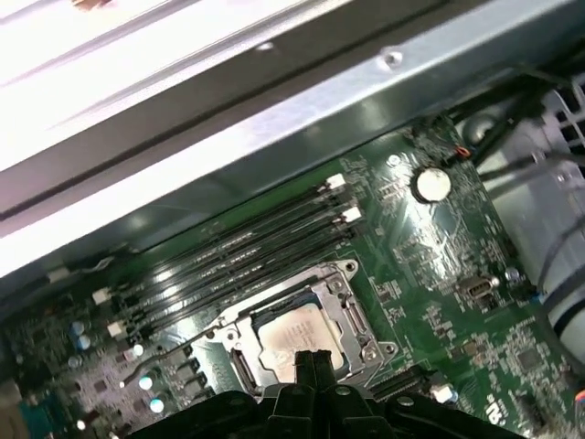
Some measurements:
Looking through the camera, the spot at pixel x=414, y=22 is about 2.8 in away.
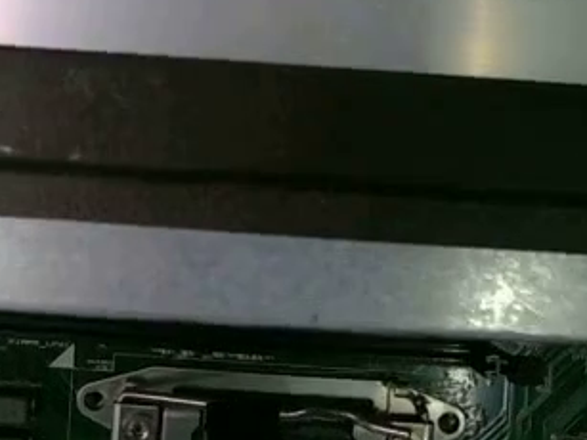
Looking through the camera, the spot at pixel x=329, y=419 is about 8.2 in away.
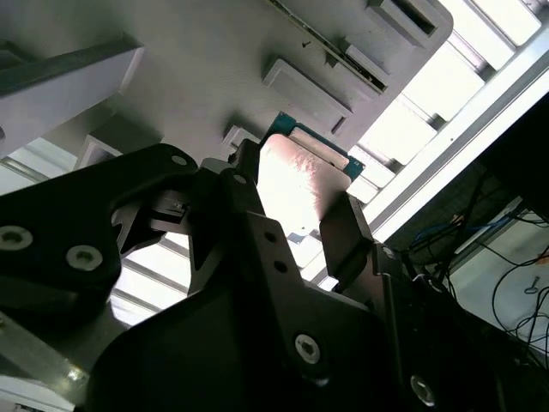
Looking through the camera, the spot at pixel x=189, y=177 is about 4.3 in away.
